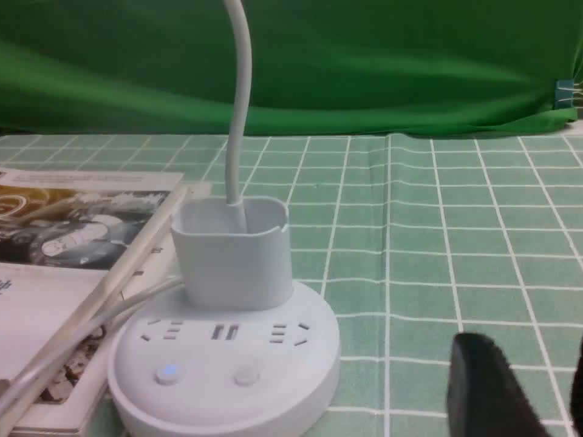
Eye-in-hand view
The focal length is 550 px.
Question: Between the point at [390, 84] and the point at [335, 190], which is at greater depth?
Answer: the point at [390, 84]

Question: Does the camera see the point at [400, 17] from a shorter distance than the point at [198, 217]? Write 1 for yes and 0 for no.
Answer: 0

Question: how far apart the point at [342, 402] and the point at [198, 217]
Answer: 14.3 centimetres

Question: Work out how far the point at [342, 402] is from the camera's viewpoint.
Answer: 32.8 centimetres

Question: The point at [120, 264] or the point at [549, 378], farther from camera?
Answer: the point at [120, 264]

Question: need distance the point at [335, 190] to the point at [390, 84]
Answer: 21.7 centimetres

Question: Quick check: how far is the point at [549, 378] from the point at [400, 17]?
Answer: 46.3 centimetres

